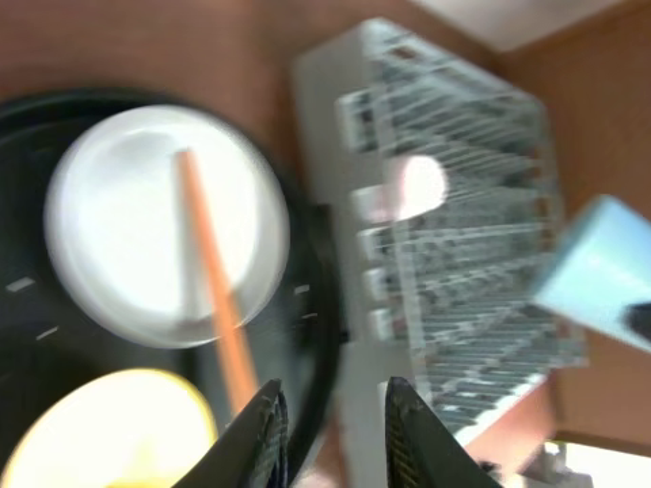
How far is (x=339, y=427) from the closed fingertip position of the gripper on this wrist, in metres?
0.399

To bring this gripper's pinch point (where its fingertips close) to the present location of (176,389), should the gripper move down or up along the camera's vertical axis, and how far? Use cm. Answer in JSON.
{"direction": "down", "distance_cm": 6.4}

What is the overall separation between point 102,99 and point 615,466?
1043 mm

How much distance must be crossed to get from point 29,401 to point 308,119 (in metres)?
0.353

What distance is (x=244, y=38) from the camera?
0.452 meters

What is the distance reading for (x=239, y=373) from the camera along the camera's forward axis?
346 millimetres

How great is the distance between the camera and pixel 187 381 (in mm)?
351

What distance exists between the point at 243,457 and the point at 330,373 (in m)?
0.395

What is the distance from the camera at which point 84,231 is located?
1.027 feet

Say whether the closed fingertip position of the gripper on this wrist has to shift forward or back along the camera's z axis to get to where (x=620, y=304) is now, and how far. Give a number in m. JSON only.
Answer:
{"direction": "forward", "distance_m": 0.152}

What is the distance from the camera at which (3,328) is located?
10.83 inches

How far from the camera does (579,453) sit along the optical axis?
0.882 m

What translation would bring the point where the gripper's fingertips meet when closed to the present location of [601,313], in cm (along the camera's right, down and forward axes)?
(16.2, 0.8, 16.0)

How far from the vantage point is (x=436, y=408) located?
565 millimetres

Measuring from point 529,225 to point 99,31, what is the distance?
2.295 ft

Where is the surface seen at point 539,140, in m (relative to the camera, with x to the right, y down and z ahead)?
(0.382, -0.185, 0.770)

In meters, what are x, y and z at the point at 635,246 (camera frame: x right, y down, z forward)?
(0.180, 0.001, 0.247)

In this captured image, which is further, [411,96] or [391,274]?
[411,96]

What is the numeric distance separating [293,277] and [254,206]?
0.081 m

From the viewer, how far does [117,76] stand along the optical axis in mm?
353

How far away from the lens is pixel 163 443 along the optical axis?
317 mm

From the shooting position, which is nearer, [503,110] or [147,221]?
[147,221]

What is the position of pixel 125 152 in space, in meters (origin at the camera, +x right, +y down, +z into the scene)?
(-0.153, -0.070, 0.340)

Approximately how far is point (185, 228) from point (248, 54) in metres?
0.203

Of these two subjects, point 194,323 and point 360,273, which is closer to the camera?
point 194,323

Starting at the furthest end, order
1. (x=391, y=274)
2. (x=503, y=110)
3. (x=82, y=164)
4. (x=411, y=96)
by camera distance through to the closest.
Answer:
(x=503, y=110), (x=411, y=96), (x=391, y=274), (x=82, y=164)

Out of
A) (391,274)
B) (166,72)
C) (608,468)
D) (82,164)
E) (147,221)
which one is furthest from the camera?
(608,468)
